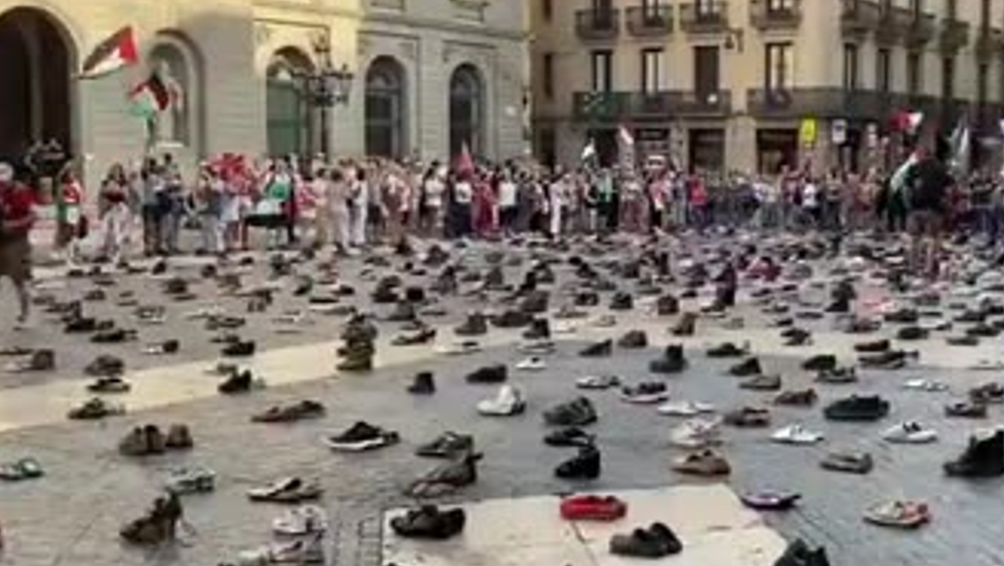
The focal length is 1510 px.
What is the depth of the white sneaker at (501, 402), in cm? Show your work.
Opposite edges: (478, 403), (525, 403)
Actual span parallel to the image plane: about 31.8 cm
Apparent span = 525 - 478 = 47 px
Distance from the camera = focal length * actual span / apparent span = 1510 * 31.8 / 47 = 1021.7 cm
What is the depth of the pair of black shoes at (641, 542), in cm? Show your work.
Opposite edges: (610, 552), (677, 535)
Actual span parallel to the image plane: about 30.1 cm
Apparent span = sqrt((677 - 610)^2 + (552 - 535)^2) = 69 px
Distance from the camera = focal length * actual span / apparent span = 1510 * 30.1 / 69 = 658.7 cm
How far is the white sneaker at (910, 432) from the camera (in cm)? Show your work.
Opposite edges: (882, 434), (937, 434)
Actual span parallel to the image plane: about 33.5 cm
Apparent span = 937 - 882 = 55 px
Distance from the camera = focal length * actual span / apparent span = 1510 * 33.5 / 55 = 919.7 cm
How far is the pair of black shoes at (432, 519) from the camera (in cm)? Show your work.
Opposite edges: (389, 520), (465, 524)
Actual span parallel to the image plane: about 34.5 cm
Apparent span = sqrt((465 - 389)^2 + (524 - 520)^2) = 76 px
Distance from the camera = focal length * actual span / apparent span = 1510 * 34.5 / 76 = 685.5 cm
